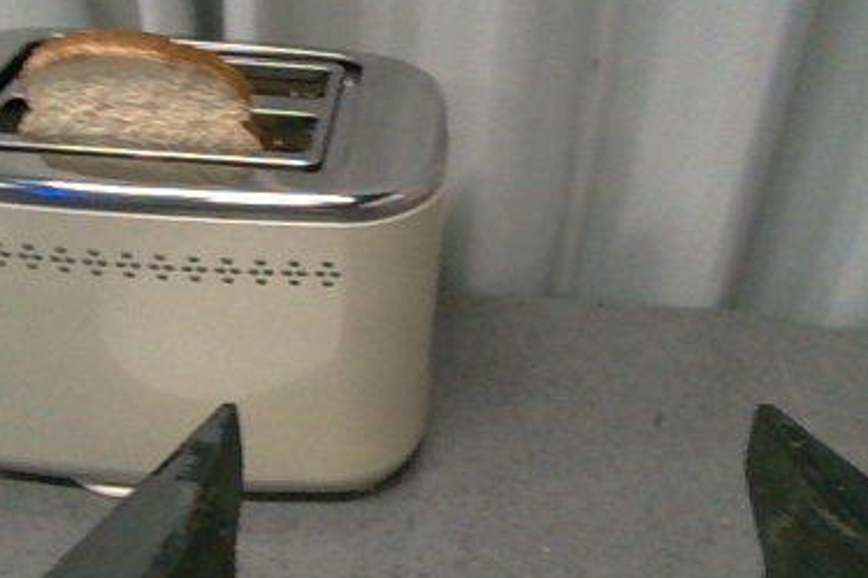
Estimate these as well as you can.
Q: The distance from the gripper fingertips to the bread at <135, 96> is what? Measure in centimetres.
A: 30.9 cm.
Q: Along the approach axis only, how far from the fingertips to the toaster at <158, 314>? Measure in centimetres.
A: 24.0 cm.
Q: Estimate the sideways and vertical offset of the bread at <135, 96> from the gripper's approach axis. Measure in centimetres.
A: Left: 11.8 cm and down: 7.4 cm.
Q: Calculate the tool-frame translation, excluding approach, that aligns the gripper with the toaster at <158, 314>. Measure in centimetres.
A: Left: 11.1 cm and down: 15.8 cm.
